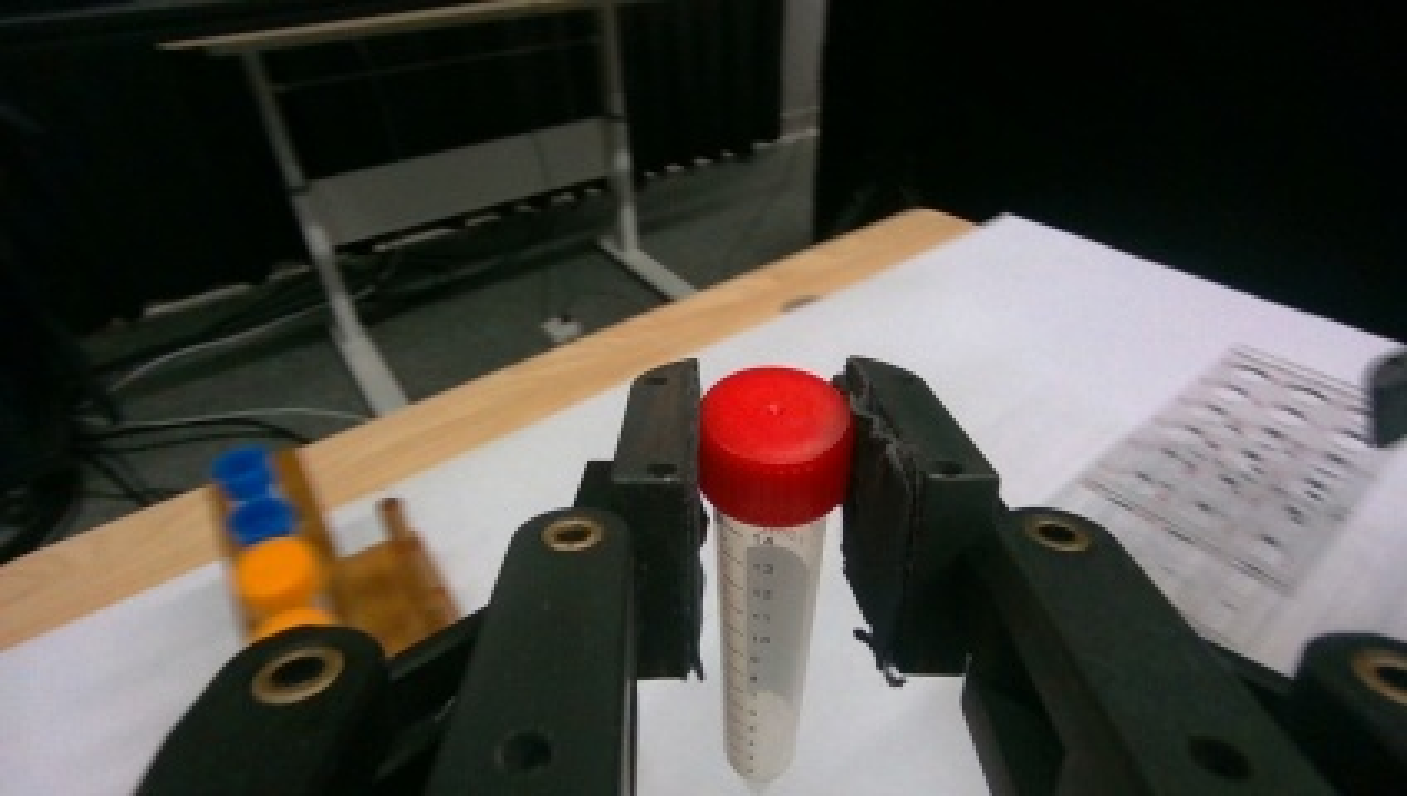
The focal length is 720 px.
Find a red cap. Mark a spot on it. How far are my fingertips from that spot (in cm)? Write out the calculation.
Where the fingertips would meet: at (764, 446), depth ≈ 11.4 cm
Red cap: at (774, 416), depth ≈ 8.9 cm
Ahead = object depth − fingertip depth = 8.9 − 11.4 = -2.5 cm
Right of the fingertips ≈ -0.1 cm
Down from the fingertips ≈ -0.5 cm
Total distance = √(ahead² + right² + down²) = √((-2.5)² + (-0.1)² + (-0.5)²) = 2.6 cm
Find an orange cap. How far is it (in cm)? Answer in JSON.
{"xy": [277, 565], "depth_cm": 19.9}
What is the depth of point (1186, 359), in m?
0.49
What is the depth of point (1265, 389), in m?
0.34
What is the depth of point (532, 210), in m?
2.28
